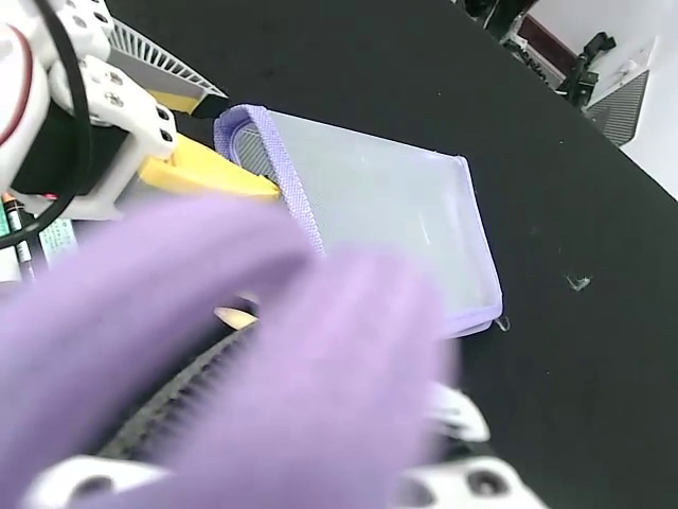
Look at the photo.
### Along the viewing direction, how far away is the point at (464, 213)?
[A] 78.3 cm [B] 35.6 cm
[B] 35.6 cm

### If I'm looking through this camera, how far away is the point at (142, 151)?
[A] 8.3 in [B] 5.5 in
[B] 5.5 in

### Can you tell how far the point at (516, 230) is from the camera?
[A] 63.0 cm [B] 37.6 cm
[B] 37.6 cm

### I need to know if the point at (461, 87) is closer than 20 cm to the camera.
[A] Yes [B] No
[B] No

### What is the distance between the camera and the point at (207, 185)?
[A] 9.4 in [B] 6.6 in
[B] 6.6 in

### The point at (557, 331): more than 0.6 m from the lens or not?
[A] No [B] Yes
[A] No

